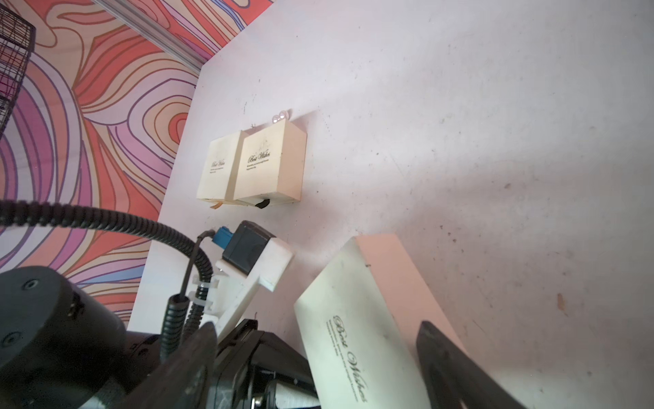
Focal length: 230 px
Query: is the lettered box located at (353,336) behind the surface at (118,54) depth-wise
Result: no
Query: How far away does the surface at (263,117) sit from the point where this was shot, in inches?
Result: 14.1
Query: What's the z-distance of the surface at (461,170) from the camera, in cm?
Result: 16.1
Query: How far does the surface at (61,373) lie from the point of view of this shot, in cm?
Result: 11.8
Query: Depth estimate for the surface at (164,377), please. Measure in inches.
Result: 2.6
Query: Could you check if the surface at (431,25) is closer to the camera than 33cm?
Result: yes
